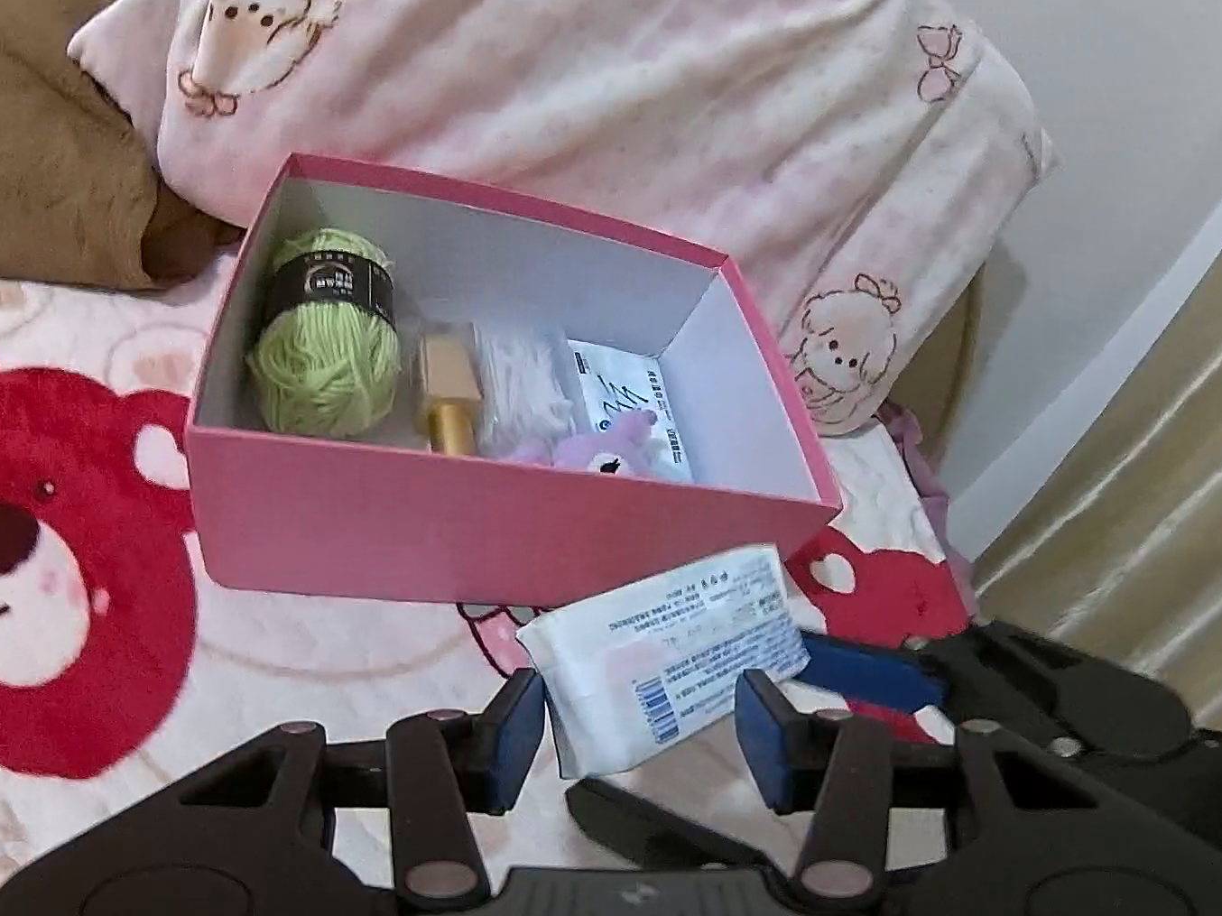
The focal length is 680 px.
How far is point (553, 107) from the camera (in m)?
0.351
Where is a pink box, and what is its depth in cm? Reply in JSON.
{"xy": [484, 520], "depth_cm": 26.1}
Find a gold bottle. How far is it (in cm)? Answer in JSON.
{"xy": [444, 402], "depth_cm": 34.5}
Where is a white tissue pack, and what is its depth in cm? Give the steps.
Position in the image: (673, 657)
Opposite edges: (641, 580), (693, 733)
Size in pixels = sqrt((693 - 641)**2 + (733 - 580)**2) = 162 px
Physical size ~ 4.0 cm
Distance from the camera = focal length * physical size / size in pixels = 680 * 4.0 / 162 = 16.8 cm
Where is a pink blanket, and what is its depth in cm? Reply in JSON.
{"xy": [628, 124], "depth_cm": 36.8}
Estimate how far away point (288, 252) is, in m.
0.306
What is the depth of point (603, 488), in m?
0.258
